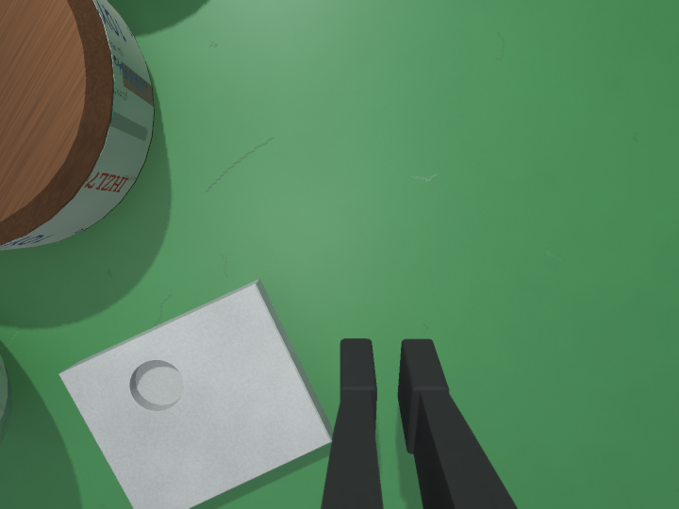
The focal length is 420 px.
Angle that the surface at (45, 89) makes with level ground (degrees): 0
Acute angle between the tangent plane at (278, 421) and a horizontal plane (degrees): 0
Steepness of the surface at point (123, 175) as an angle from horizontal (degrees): 90
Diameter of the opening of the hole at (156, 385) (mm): 16
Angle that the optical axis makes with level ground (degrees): 84
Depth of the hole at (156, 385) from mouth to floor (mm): 4
